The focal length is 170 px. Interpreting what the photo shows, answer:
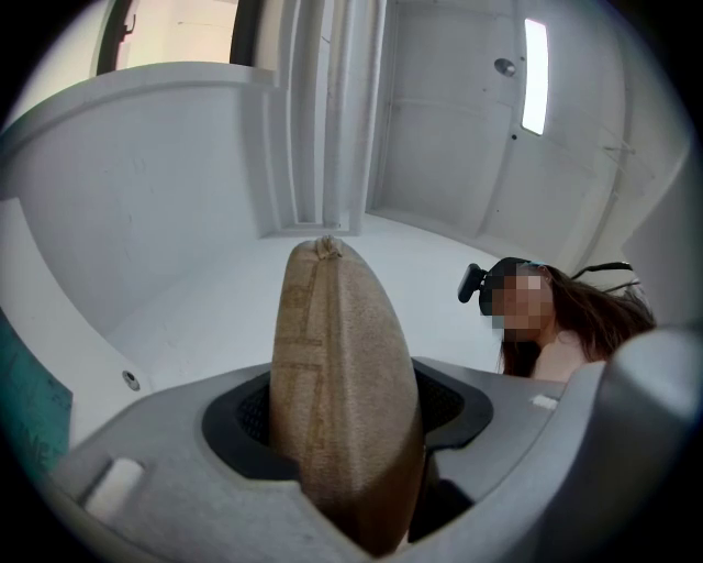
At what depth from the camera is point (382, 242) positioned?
1.125m

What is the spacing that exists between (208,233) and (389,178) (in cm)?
214.4

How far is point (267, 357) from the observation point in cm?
43.0

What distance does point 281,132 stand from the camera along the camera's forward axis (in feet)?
2.665

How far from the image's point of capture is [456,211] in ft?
5.905

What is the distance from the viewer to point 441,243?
1.220 m

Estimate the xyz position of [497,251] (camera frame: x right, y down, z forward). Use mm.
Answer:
(1489, -280, 1367)

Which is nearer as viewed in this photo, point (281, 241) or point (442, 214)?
point (281, 241)

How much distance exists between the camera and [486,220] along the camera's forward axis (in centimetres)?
163.5

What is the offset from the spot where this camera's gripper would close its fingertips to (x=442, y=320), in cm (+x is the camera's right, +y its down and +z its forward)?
(35.5, 11.5, 49.6)

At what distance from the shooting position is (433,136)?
57.72 inches

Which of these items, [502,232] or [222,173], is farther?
[502,232]

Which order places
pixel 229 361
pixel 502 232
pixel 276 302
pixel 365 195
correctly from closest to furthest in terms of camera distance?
pixel 229 361 → pixel 276 302 → pixel 365 195 → pixel 502 232

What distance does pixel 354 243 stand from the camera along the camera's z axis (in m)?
1.078

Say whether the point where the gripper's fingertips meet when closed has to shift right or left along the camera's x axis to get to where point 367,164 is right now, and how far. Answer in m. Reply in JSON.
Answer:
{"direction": "right", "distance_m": 0.086}

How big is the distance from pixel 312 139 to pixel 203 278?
1.071 meters

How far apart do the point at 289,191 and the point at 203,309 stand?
960mm

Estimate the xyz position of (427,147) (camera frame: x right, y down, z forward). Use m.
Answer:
(0.908, -1.555, 1.568)

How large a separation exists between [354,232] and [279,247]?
0.530 meters

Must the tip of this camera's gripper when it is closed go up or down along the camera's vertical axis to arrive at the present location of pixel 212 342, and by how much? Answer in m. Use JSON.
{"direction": "down", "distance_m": 0.159}

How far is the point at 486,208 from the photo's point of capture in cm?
156.9

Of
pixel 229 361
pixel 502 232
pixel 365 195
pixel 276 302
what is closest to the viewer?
pixel 229 361

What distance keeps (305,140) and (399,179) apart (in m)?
1.468

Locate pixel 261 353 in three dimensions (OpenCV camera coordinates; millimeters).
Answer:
(-268, 225, 438)

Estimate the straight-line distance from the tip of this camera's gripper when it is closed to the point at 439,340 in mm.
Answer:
550

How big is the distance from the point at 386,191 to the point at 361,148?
150.0cm

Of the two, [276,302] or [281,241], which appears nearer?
[276,302]
